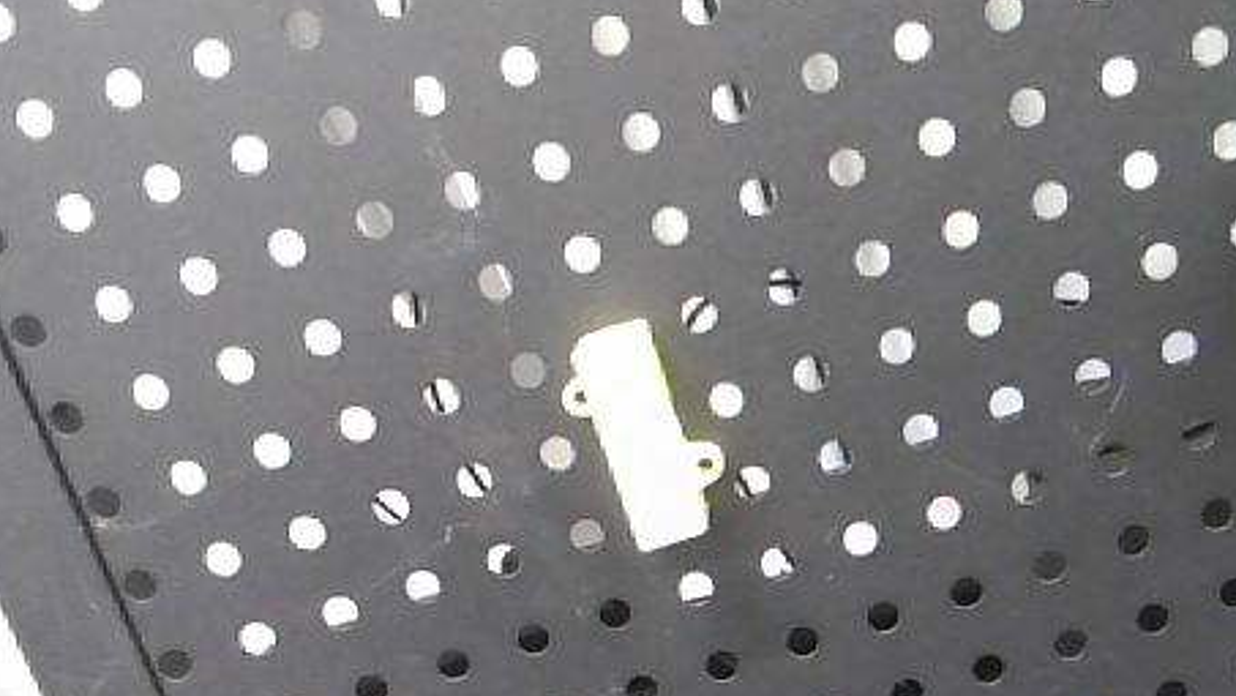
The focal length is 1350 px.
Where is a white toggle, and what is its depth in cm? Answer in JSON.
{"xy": [648, 432], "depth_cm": 22.0}
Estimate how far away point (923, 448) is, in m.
0.238
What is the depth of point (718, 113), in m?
0.226
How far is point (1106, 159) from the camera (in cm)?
22.8
